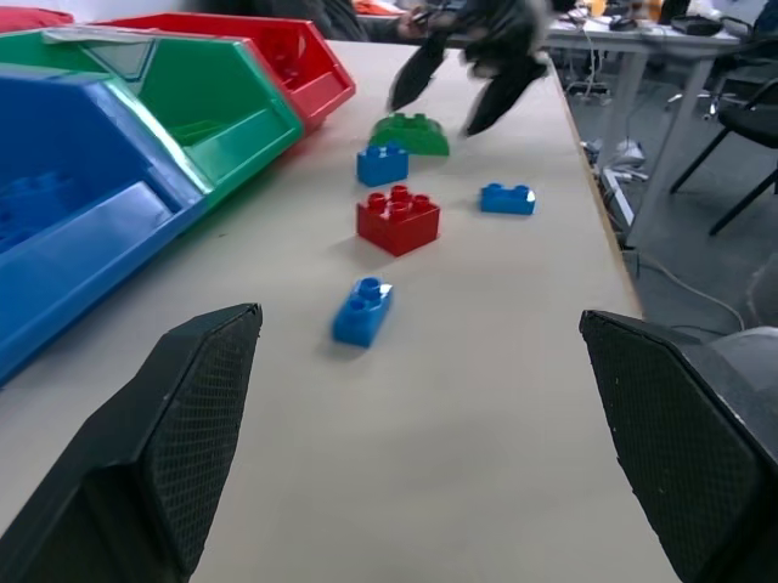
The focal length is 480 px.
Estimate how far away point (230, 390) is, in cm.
8.3
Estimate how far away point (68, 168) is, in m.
0.213
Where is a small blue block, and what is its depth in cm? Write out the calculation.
Position in the image: (358, 322)
Opposite edges: (344, 303), (382, 322)
Size in pixels = √((382 − 344)² + (322 − 303)²) = 42 px
True size ≈ 1.7 cm
Distance from the camera = focal length × true size ÷ size in pixels = 480 × 1.7 ÷ 42 = 19.4 cm
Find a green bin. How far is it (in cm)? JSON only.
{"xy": [223, 140], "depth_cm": 24.9}
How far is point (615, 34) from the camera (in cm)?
126.5
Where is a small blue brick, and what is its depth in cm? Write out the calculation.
Position in the image: (499, 199)
Opposite edges: (480, 197), (535, 200)
Size in pixels = √((535 − 480)² + (200 − 197)²) = 55 px
True size ≈ 3.2 cm
Distance from the camera = focal length × true size ÷ size in pixels = 480 × 3.2 ÷ 55 = 27.9 cm
